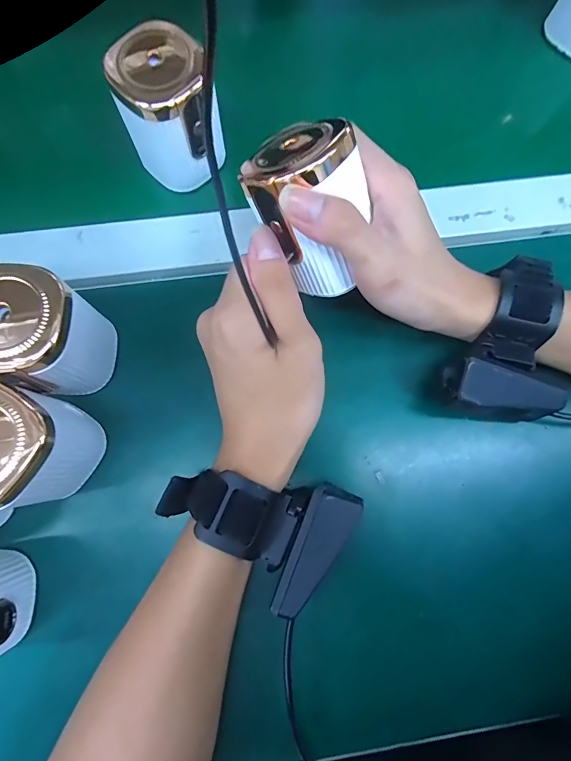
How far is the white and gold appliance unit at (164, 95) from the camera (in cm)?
25.4
